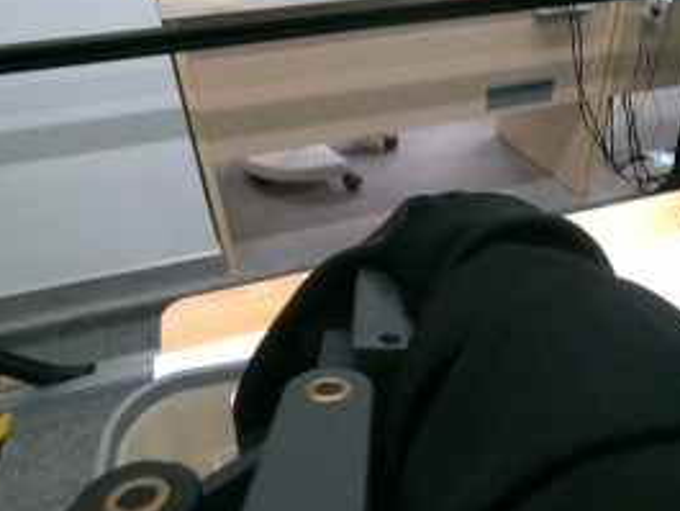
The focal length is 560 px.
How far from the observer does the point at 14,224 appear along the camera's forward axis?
54.38 inches

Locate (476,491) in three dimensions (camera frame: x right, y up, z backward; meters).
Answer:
(0.015, -0.027, -0.061)

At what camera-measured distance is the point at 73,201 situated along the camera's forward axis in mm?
1385

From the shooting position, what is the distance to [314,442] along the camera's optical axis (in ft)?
0.219

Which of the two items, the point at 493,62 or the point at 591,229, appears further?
the point at 493,62

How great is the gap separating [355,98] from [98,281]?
82.8 cm

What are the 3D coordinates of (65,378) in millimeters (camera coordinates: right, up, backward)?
(-652, -294, -1361)

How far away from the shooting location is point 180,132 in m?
1.360

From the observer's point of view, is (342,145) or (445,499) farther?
(342,145)

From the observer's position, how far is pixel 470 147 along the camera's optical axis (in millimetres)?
2179

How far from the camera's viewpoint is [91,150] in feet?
4.371

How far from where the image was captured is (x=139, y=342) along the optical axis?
1424 mm

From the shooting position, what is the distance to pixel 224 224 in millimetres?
1518

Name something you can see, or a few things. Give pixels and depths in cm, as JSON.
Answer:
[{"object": "cloth", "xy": [552, 386], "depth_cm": 6.4}]

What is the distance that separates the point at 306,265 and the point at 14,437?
0.799 m

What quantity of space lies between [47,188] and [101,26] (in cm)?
40.7

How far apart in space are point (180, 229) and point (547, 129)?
50.43 inches

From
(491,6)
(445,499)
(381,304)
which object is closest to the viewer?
(445,499)
